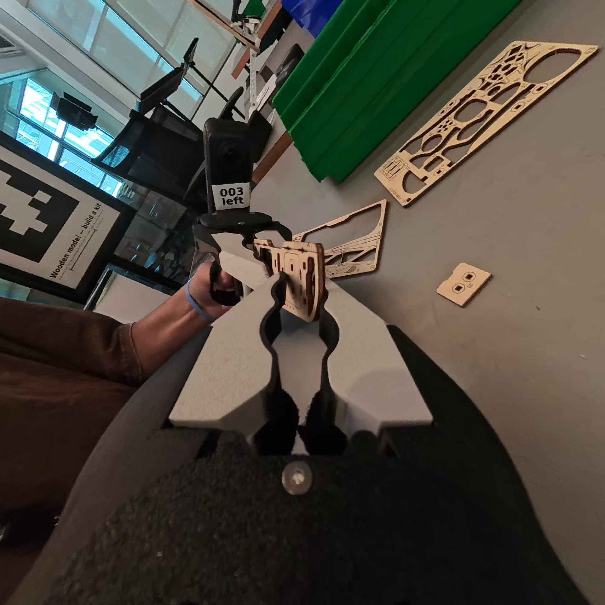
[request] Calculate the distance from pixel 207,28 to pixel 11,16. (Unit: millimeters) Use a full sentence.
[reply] The distance of pixel 207,28 from pixel 11,16 is about 2308 millimeters.
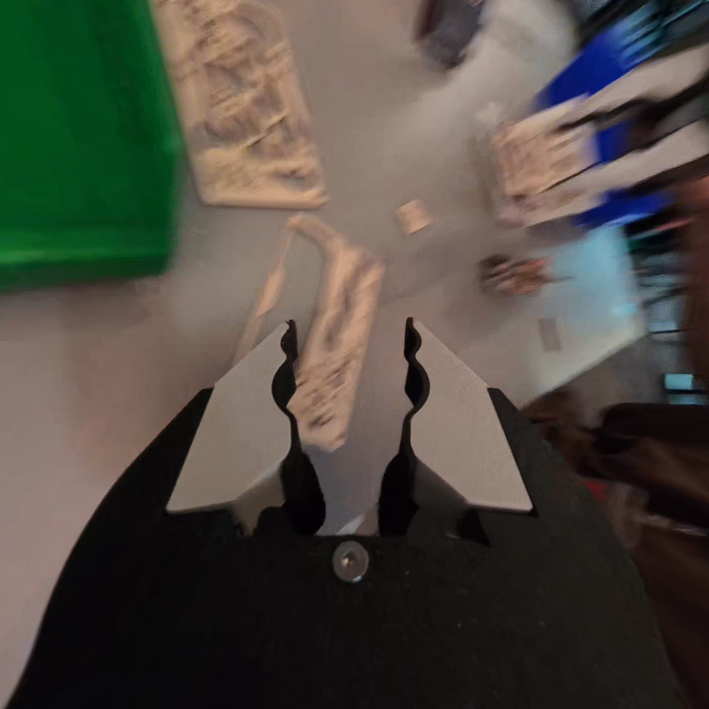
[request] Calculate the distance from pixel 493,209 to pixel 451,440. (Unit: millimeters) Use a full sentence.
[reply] The distance of pixel 493,209 from pixel 451,440 is about 437 millimeters.
